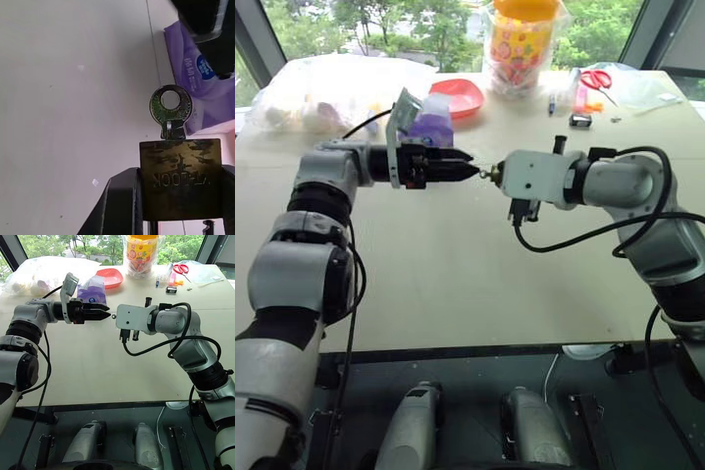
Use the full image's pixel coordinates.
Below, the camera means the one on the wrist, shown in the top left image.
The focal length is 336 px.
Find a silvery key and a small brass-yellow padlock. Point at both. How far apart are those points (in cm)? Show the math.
Silvery key: at (170, 113), depth ≈ 10.7 cm
Small brass-yellow padlock: at (180, 177), depth ≈ 9.6 cm
Difference across the image ≈ 2.0 cm
Depth difference = 10.7 − 9.6 = 1.1 cm
Distance = √(difference across the image² + depth difference²) = √(2.0² + 1.1²) = 2.3 cm
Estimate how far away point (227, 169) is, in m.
0.095
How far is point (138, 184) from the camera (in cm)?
9.3
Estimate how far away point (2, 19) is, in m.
0.246
